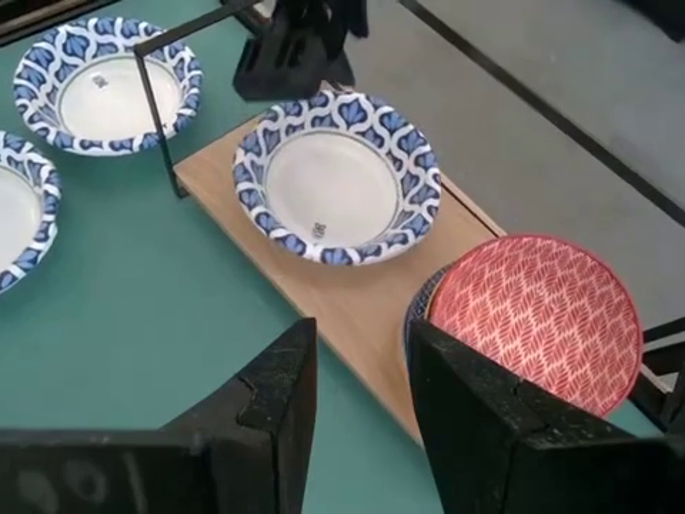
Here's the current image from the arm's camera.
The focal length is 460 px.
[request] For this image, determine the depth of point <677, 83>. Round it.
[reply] ~2.2 metres
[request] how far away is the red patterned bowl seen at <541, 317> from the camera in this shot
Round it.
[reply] ~0.3 metres
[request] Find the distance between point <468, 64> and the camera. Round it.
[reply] ~2.0 metres
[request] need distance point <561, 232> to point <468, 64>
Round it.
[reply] ~0.8 metres
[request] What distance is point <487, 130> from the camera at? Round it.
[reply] ~1.9 metres
